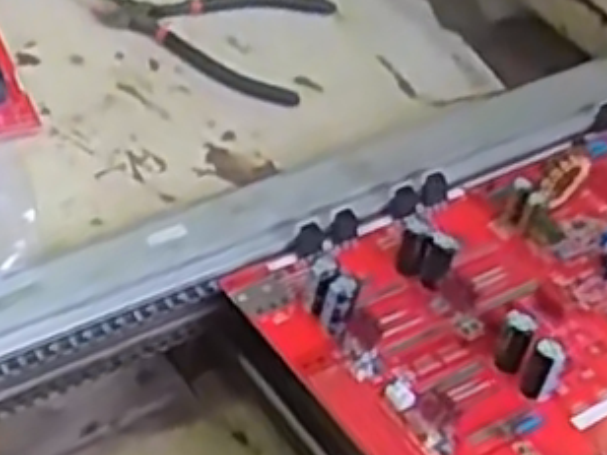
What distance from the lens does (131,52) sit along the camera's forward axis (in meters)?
0.760

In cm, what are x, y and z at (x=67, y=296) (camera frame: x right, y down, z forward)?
(-12.1, 3.5, 58.5)

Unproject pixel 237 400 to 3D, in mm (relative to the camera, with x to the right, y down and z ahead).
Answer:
(-40, 105, 701)

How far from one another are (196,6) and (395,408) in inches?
13.68

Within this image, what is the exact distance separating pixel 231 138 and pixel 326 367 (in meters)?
0.193

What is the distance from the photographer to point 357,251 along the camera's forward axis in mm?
661

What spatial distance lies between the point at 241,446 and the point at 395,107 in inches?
9.75

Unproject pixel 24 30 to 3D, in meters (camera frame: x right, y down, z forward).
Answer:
(-0.185, -0.131, 0.762)

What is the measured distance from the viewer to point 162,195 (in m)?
0.684

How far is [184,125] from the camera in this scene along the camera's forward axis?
2.405 feet

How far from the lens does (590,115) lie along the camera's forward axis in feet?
2.562

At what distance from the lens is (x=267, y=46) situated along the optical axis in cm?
79.7

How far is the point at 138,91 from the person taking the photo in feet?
2.426

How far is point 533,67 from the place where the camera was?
3.504 feet

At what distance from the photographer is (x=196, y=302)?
627 mm
